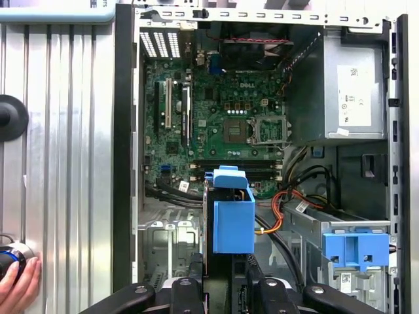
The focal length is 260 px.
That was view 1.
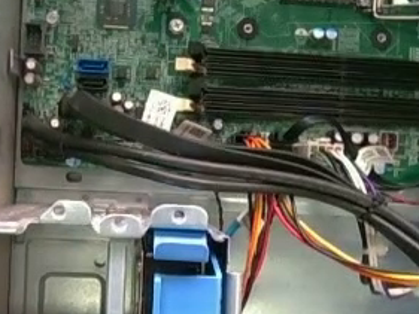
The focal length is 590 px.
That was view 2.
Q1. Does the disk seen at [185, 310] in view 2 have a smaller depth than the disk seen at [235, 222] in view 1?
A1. No.

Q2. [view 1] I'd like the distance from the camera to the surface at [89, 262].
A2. 460 mm.

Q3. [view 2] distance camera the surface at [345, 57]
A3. 331 mm.

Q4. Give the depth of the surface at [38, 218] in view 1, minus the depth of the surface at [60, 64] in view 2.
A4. 143 mm.

